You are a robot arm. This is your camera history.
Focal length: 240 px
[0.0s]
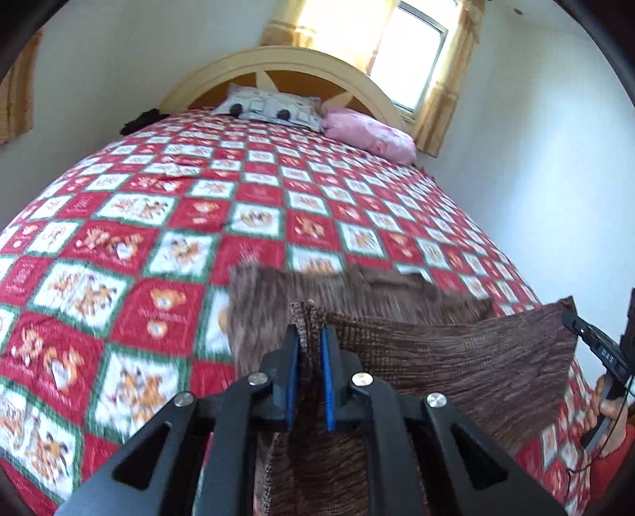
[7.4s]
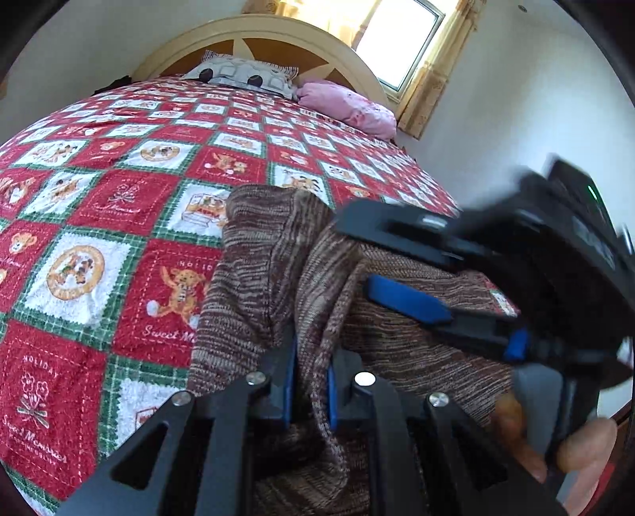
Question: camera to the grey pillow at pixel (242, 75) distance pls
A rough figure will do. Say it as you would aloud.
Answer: eighty-eight centimetres

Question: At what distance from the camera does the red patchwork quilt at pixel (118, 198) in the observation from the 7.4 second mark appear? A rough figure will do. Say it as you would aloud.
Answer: sixteen centimetres

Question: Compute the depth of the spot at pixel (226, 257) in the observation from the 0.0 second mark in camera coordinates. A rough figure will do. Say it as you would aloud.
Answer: twenty-nine centimetres

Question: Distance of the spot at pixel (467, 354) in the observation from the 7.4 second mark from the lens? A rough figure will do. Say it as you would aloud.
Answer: sixteen centimetres

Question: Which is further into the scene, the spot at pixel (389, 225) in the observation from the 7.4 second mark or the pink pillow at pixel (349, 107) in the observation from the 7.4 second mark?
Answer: the pink pillow at pixel (349, 107) in the observation from the 7.4 second mark

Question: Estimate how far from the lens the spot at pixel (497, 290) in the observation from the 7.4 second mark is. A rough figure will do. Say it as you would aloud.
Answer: thirty-six centimetres

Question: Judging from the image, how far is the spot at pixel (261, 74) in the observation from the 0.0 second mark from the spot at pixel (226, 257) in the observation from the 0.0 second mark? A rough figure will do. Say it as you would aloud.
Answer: one hundred forty-nine centimetres

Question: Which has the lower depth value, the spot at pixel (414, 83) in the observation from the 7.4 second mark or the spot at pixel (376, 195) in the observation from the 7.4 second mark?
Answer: the spot at pixel (376, 195) in the observation from the 7.4 second mark

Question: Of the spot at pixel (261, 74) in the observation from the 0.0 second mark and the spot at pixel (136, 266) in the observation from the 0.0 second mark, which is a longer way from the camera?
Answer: the spot at pixel (261, 74) in the observation from the 0.0 second mark

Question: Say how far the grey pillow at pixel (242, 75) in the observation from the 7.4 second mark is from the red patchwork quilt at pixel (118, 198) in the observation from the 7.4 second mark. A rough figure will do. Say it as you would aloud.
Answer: one hundred seventeen centimetres

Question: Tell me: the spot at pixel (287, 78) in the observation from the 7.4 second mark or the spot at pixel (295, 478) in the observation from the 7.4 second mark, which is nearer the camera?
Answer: the spot at pixel (295, 478) in the observation from the 7.4 second mark

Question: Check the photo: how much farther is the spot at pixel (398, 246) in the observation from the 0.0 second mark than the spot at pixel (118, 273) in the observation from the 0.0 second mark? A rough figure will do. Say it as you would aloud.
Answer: twenty-two centimetres

